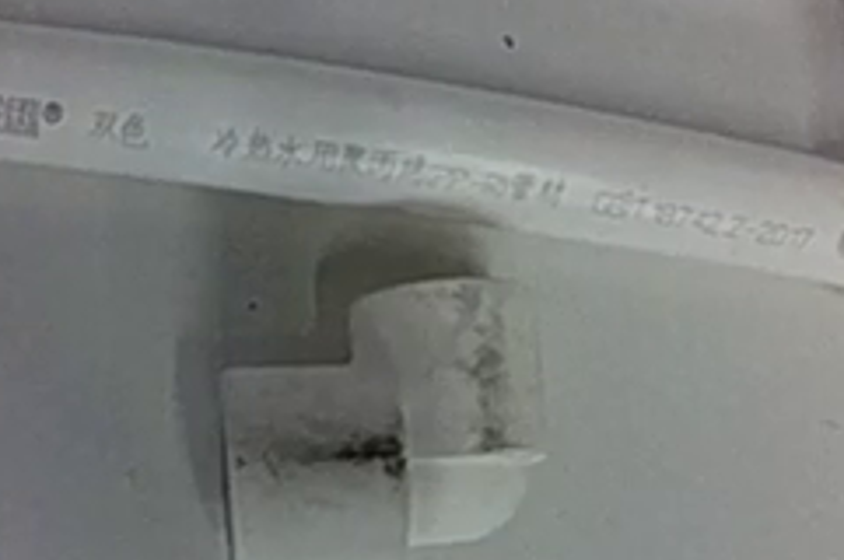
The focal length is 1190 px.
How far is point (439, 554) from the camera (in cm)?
22.8
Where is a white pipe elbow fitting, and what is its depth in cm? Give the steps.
Position in the image: (400, 449)
Opposite edges: (227, 442), (541, 421)
Size in the image = √((541 − 227)² + (442 − 421)²) = 315 px
True size ≈ 5.3 cm
Distance = focal length × true size / size in the image = 1190 × 5.3 / 315 = 20.0 cm
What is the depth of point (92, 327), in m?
0.219
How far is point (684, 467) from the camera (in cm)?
24.0
